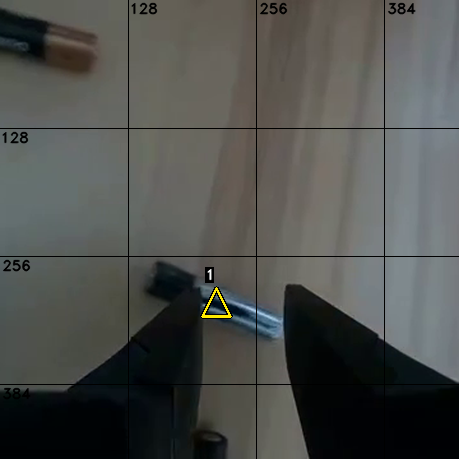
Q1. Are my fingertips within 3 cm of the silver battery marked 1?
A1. Yes.

